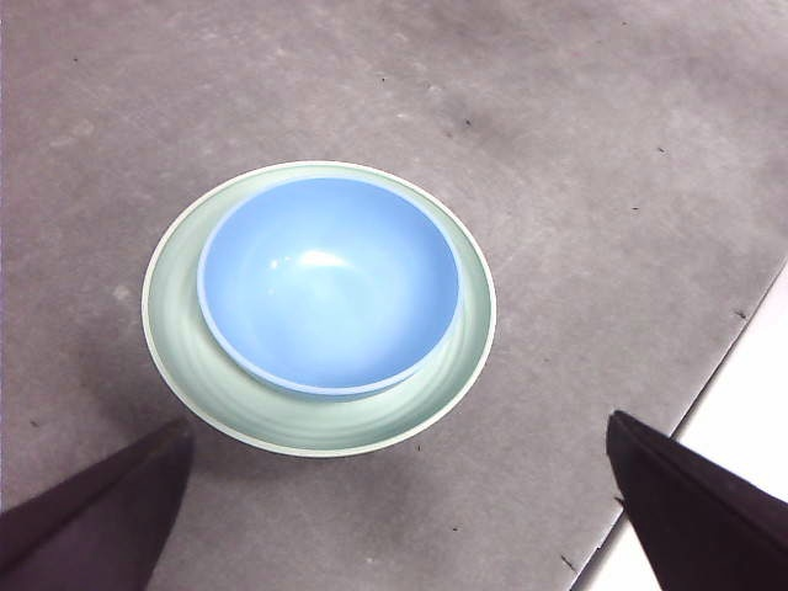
how much further forward from the fingertips to the bowl at column 329, row 281
(Unit: centimetres) Digits only. Answer: 21.7
how much further does the gripper need to advance to be level with the plate at column 211, row 383
(Unit: centimetres) Digits only. Answer: 12.0
Where does the plate at column 211, row 383 sit laterally compared with the fingertips in centimetres? Answer: 8.9 left
does the tool need to go right to center on the bowl at column 329, row 281
Yes or no? Answer: No.
